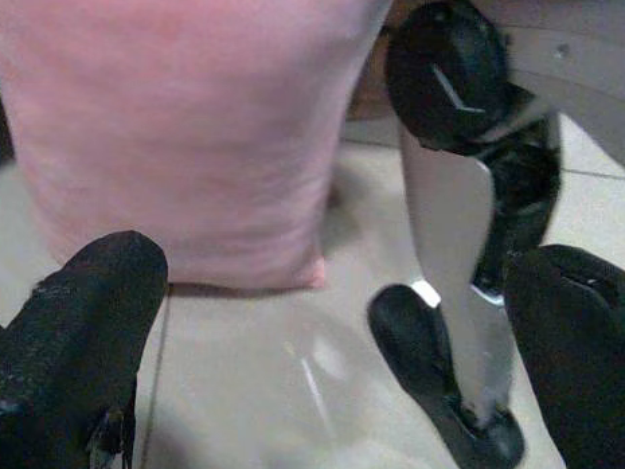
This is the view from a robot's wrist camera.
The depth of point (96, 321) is 2.8 inches.
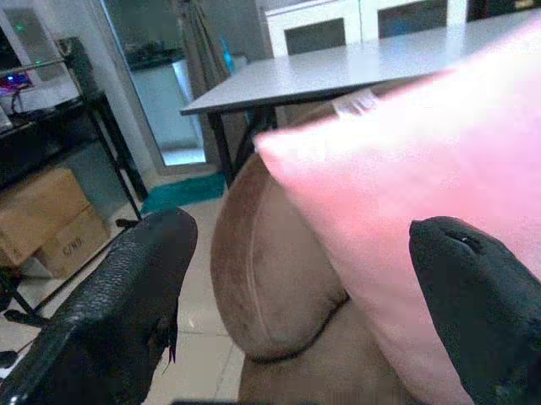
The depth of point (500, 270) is 2.7 inches.
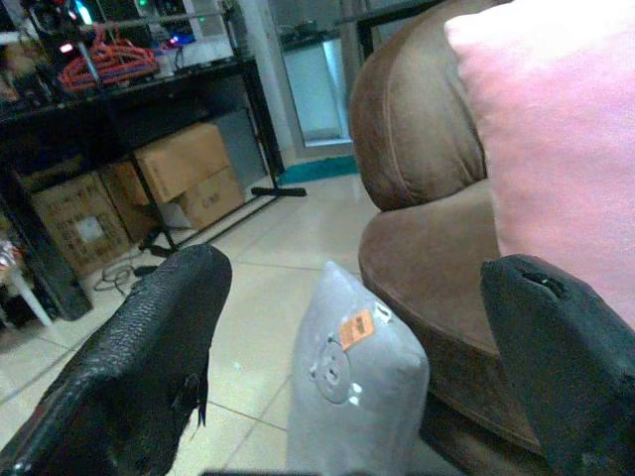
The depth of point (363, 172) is 28.0 inches.
